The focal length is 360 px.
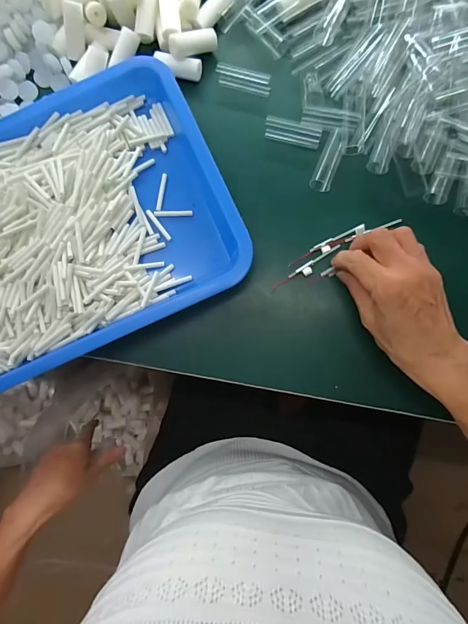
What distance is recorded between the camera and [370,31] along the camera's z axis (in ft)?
1.134

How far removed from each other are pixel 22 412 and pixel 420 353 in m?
0.958

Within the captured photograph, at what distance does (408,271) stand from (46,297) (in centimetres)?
32.9

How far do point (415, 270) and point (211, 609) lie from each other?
10.85 inches

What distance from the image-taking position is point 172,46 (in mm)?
368

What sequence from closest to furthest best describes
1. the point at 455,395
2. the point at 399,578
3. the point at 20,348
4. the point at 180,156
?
the point at 399,578 < the point at 455,395 < the point at 20,348 < the point at 180,156

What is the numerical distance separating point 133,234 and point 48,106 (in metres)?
0.164

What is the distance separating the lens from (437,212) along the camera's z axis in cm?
35.5

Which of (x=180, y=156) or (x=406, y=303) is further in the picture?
(x=180, y=156)

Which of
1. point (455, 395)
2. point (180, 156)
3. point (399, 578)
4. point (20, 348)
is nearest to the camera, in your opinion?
point (399, 578)

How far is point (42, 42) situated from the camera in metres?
0.387

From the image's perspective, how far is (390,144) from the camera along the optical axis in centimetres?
35.4

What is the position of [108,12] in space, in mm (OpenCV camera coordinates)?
(-132, -316, 377)

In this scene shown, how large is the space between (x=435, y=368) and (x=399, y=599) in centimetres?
15.9

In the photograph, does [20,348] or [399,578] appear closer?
[399,578]

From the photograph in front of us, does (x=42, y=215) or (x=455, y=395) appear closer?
(x=455, y=395)

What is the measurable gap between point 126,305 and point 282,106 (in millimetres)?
268

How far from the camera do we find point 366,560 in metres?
0.247

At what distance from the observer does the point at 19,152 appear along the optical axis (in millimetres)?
376

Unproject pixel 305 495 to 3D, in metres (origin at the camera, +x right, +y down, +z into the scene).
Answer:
(0.072, 0.184, 0.359)

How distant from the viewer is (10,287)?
347mm

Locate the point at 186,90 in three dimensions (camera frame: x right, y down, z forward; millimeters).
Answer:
(-52, -245, 395)

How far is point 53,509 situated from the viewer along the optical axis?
0.398 m
